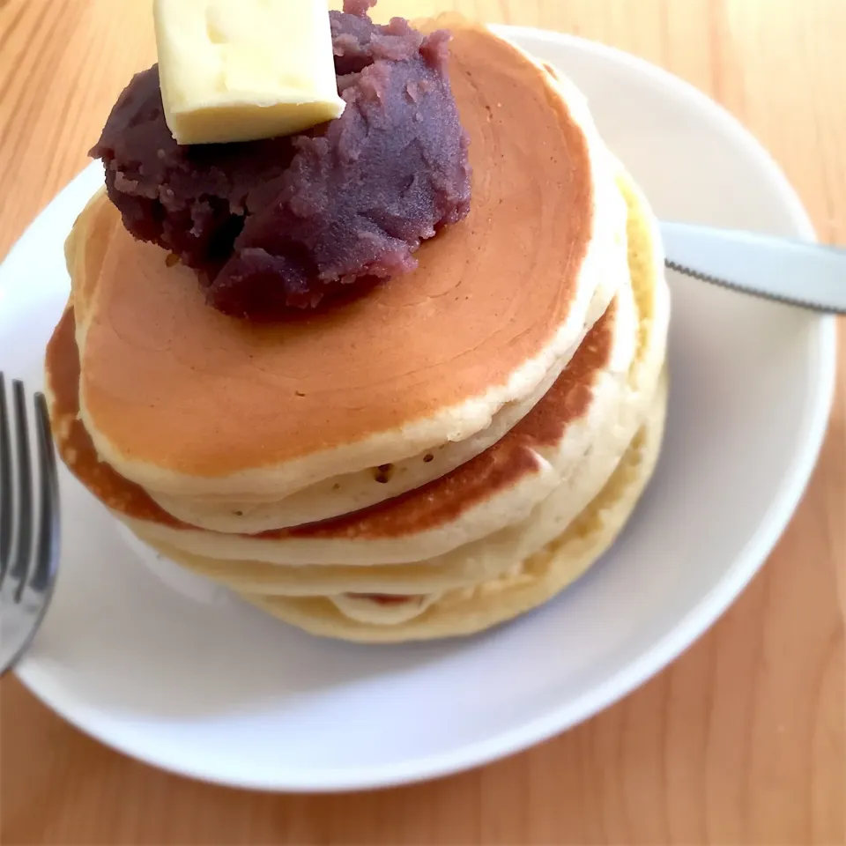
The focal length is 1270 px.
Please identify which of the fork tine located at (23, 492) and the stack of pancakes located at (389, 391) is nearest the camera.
The stack of pancakes.
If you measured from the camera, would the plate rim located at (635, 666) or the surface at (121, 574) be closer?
The plate rim located at (635, 666).
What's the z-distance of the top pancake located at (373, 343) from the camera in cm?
24 centimeters.
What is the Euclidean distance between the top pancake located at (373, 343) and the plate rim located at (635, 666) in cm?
8 centimeters.
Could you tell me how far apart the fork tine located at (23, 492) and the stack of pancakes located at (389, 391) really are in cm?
11 centimeters.
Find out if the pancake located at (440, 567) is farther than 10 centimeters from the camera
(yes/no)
Yes.
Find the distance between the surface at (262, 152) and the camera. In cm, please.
24 centimeters.
